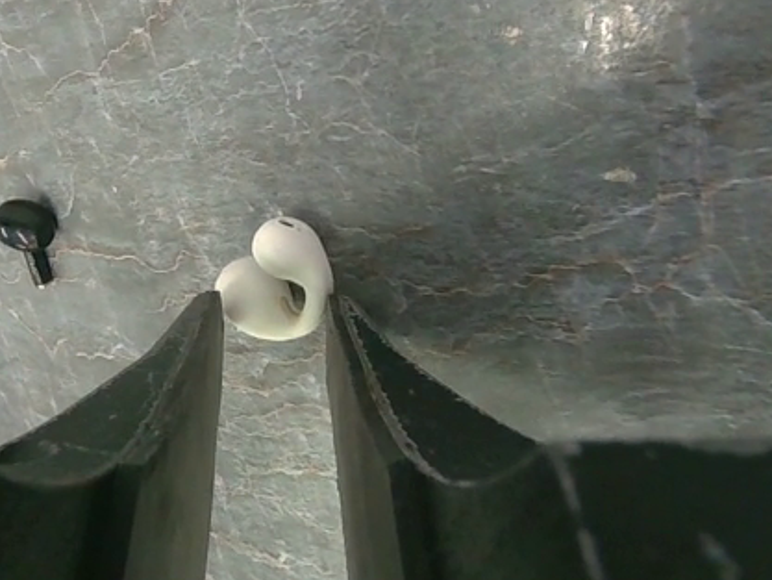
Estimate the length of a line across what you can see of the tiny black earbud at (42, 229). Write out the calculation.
Actual size ≈ 1.4 cm
Edge pixels: (19, 249), (56, 218)
Size in pixels = √((56 − 19)² + (249 − 218)²) = 48 px
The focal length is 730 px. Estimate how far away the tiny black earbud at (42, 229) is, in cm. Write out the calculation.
Distance from the camera = focal length × actual size ÷ size in pixels = 730 × 1.4 ÷ 48 = 21.3 cm
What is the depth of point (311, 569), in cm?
19.2
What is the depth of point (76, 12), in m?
0.178
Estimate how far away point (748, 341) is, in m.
0.102
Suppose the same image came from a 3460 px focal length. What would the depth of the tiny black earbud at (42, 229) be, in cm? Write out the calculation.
Distance from the camera = focal length × actual size ÷ size in pixels = 3460 × 1.4 ÷ 48 = 100.9 cm
